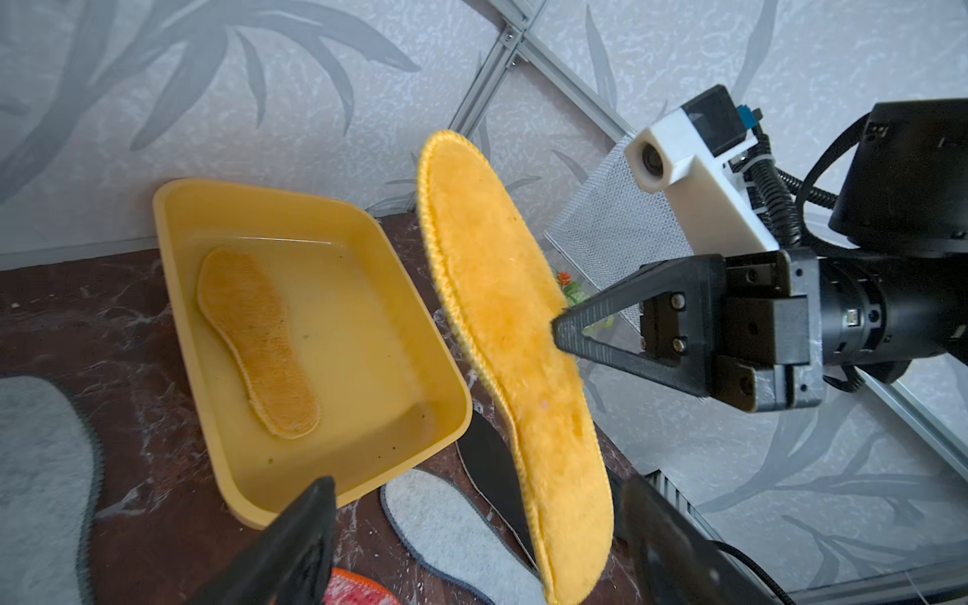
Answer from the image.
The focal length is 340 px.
Where's the fuzzy yellow-orange foot-shaped insole seen at column 502, row 299 relative to you, gripper frame, all three ways? A rough figure will do.
Reaching the fuzzy yellow-orange foot-shaped insole seen at column 502, row 299 means the fingers travel 0 inches right, 1 inch up and 3 inches forward.

